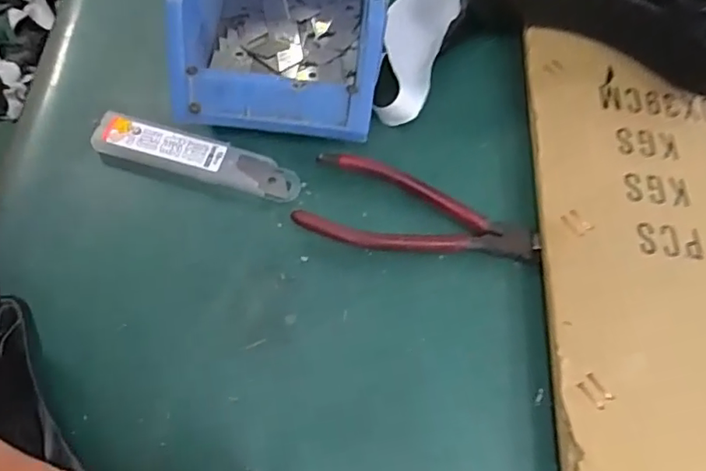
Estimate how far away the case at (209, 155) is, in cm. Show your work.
Opposite edges: (95, 129), (302, 187)
Real size ≈ 13.2 cm
Size in pixels = √((302 - 95)² + (187 - 129)²) = 215 px
Focal length ≈ 560 px
Depth = focal length · real size / size in pixels = 560 · 13.2 / 215 = 34.4 cm
